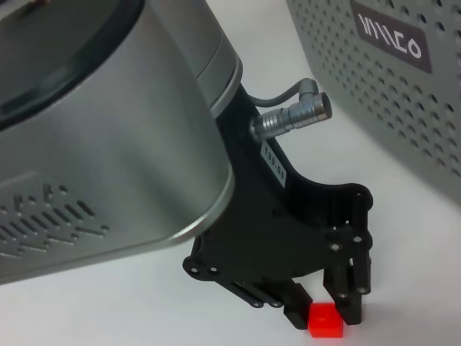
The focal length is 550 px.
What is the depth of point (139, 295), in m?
0.356
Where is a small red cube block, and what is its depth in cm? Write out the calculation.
Location: (325, 319)
Opposite edges: (326, 302), (326, 338)
Size in the image = 338 - 302 = 36 px
Physical size ~ 1.8 cm
Distance = focal length * physical size / size in the image = 550 * 1.8 / 36 = 27.5 cm
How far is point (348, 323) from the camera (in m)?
0.276
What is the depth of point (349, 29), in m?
0.285
